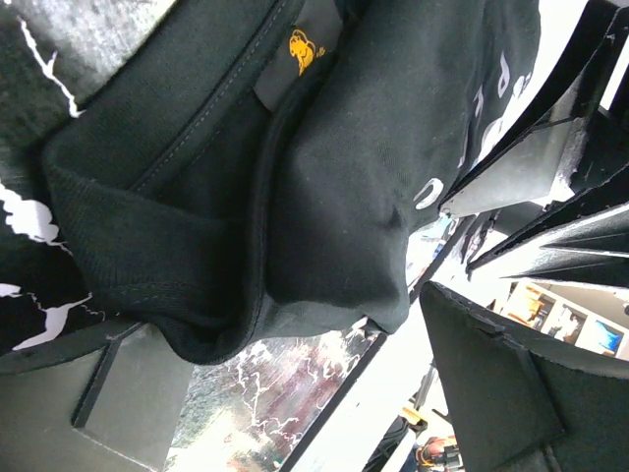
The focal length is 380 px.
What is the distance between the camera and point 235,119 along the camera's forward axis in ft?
0.408

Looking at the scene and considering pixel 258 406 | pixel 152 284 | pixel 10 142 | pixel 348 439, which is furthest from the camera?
pixel 348 439

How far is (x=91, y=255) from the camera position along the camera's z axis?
3.77 inches

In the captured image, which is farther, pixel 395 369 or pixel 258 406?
pixel 395 369

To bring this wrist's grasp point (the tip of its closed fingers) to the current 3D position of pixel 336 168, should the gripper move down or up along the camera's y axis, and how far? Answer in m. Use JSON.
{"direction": "up", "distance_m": 0.043}

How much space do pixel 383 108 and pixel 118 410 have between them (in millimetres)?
117

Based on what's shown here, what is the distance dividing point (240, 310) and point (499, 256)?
0.122 metres

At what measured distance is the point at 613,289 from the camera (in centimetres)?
17.7

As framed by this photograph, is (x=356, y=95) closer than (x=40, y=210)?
No

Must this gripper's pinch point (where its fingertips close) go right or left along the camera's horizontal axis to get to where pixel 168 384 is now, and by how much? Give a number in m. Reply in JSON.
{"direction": "left", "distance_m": 0.043}

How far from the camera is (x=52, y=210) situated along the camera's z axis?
0.094 metres

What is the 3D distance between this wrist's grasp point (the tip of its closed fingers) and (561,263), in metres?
0.124

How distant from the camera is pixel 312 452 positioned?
0.409m

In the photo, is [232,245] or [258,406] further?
[258,406]

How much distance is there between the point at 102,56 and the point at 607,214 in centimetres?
18.0

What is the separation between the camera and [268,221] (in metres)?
0.128

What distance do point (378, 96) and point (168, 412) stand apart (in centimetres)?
12.1

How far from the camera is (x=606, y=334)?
3.485 m

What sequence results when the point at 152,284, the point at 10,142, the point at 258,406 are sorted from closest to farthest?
the point at 10,142, the point at 152,284, the point at 258,406

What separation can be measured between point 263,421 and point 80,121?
238 mm

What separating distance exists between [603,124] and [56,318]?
0.794 ft

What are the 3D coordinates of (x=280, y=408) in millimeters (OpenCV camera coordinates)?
(-26, 124, 281)

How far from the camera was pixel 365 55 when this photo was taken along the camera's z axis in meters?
0.132

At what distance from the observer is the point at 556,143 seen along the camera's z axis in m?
0.194

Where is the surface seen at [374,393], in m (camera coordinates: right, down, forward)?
(0.082, 0.213, 0.528)

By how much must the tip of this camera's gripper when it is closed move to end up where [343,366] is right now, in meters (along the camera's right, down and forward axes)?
(0.028, 0.101, 0.213)

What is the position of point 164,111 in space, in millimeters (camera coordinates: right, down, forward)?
(-42, -35, 105)
